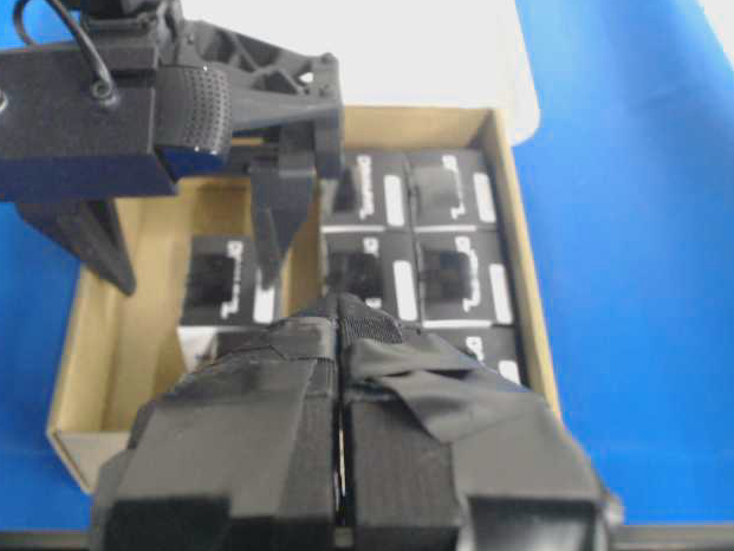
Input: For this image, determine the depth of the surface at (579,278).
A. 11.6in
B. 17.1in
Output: B
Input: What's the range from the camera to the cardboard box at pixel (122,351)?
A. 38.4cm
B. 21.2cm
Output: A
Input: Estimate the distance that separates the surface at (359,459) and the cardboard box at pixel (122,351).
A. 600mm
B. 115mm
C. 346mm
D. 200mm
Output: C
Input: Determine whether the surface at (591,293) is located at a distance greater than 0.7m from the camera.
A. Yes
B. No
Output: B
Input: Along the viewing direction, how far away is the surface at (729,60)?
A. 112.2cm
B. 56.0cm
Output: B
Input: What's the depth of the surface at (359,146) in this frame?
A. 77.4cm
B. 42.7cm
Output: B
